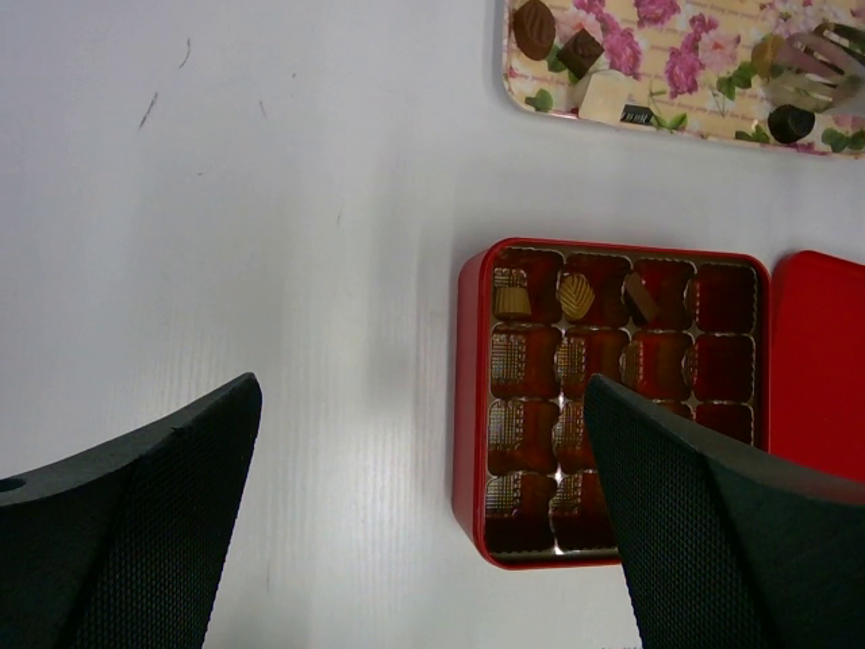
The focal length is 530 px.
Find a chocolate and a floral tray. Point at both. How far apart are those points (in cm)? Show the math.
Chocolate: pixel (533, 19), depth ≈ 34.2 cm
Floral tray: pixel (683, 53), depth ≈ 37.2 cm
Offset in the image plane ≈ 11.2 cm
Depth offset = 37.2 − 34.2 = 3.0 cm
Straight-line distance = √(offset in the image plane² + depth offset²) = √(11.2² + 3.0²) = 11.6 cm
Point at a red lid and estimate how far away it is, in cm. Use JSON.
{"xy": [818, 330], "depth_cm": 38.6}
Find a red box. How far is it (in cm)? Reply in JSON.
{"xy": [698, 358], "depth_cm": 32.2}
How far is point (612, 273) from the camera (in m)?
0.32
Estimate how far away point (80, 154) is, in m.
0.30
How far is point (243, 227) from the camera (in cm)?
31.5
